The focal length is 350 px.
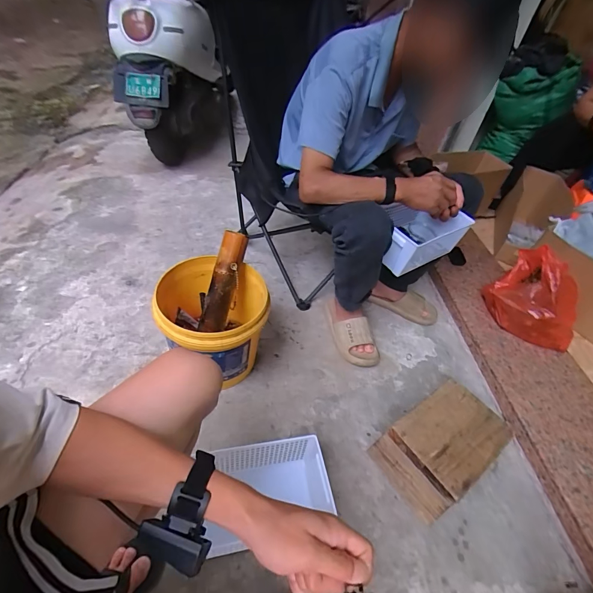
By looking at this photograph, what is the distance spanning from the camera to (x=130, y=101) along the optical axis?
3.970 feet

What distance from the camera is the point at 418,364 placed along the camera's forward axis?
102.8cm

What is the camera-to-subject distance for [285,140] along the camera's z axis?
1.01 metres

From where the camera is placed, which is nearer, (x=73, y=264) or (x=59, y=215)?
(x=73, y=264)

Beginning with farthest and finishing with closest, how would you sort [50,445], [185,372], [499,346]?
[499,346], [185,372], [50,445]

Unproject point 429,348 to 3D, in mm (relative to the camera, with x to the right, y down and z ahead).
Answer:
(412, 161, 1070)

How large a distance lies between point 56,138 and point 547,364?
2.18 m

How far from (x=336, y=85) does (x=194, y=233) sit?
73.6 centimetres

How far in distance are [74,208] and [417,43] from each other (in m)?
1.21

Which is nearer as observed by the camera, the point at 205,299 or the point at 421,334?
the point at 205,299

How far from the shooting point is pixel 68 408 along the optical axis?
0.35m

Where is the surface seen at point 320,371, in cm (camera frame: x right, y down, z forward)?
(6.8, 20.9, 96.6)

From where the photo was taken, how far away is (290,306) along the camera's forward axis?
43.81 inches

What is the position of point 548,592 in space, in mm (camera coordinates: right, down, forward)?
(486, 571, 669)

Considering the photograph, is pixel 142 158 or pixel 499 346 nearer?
pixel 499 346

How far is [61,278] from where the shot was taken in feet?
3.42

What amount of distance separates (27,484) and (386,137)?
1057mm

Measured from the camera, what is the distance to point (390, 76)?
2.804ft

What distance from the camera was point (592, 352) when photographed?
1.07 metres

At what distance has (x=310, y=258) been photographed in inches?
50.78

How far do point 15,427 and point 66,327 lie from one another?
0.74 meters

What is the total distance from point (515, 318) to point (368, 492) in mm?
670

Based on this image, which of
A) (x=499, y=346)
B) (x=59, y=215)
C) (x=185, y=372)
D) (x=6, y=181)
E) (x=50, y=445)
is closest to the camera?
(x=50, y=445)
